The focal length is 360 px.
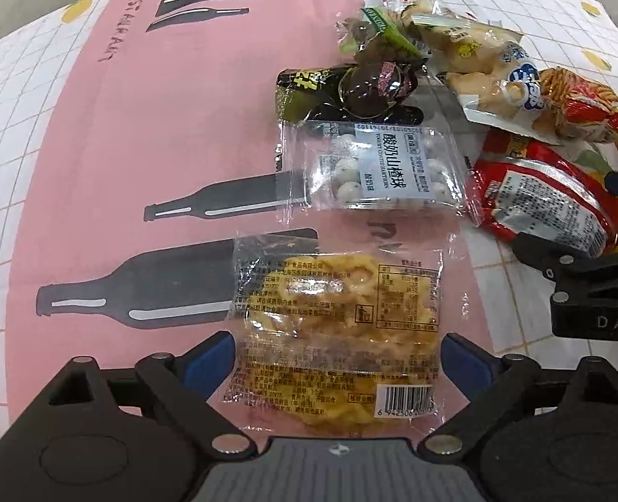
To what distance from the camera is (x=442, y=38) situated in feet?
0.632

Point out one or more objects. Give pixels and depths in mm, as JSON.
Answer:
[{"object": "dark packet", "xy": [336, 84], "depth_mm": 205}]

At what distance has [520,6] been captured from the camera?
12.42 inches

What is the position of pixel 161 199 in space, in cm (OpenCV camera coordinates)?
(-8.9, -3.1, 20.3)

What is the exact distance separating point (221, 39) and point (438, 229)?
0.235 metres

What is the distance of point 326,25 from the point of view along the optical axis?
10.66 inches

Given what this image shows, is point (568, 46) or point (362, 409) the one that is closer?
point (362, 409)

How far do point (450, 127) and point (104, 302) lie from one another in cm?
24.4

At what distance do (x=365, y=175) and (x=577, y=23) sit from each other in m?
0.453

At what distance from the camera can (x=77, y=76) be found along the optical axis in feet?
0.843

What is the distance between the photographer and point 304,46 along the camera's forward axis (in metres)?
0.258

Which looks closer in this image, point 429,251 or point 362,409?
point 362,409

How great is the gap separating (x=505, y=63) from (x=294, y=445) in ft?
0.787

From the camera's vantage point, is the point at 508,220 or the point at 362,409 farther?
the point at 508,220

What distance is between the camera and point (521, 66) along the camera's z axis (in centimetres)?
18.3

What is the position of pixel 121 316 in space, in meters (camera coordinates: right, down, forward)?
(-0.102, 0.035, 0.175)

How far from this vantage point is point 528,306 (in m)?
0.178

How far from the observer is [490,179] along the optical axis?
19.4cm
